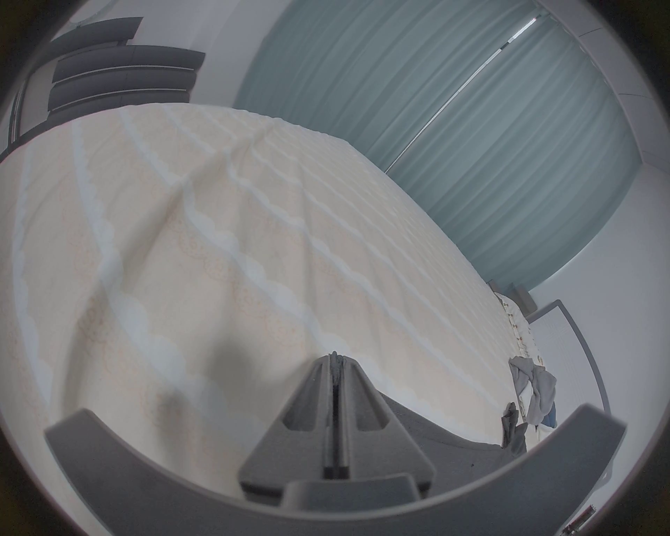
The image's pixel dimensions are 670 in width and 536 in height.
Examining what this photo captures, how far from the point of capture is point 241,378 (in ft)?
0.258

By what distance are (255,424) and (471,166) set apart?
1.549m

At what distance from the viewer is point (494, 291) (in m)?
1.229

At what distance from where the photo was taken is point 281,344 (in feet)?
0.338

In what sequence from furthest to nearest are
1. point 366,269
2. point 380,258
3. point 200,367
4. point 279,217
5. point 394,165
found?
point 394,165 → point 380,258 → point 366,269 → point 279,217 → point 200,367

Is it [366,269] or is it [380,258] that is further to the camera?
[380,258]

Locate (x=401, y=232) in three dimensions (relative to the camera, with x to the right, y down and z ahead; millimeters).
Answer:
(151, -77, 382)

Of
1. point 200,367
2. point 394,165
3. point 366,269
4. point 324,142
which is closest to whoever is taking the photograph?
point 200,367

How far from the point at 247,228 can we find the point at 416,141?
4.517 ft

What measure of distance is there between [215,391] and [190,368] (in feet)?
0.054

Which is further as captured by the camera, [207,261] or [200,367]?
[207,261]

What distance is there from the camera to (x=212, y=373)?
0.234 feet

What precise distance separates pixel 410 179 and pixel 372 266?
124.1 centimetres

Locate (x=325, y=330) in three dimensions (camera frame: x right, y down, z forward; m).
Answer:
(-0.006, 0.046, 0.128)

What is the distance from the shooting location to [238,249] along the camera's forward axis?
4.86 inches

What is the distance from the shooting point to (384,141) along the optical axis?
3.598 ft

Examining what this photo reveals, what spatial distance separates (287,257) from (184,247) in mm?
78

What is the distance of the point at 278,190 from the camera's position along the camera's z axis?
7.99 inches

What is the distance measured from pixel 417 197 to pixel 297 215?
1.289 meters

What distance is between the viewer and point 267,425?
7.1cm

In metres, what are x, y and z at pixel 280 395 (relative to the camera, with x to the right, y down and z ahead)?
(-0.029, 0.070, 0.084)

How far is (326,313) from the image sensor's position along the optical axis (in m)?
0.138

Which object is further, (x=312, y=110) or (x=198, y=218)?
(x=312, y=110)
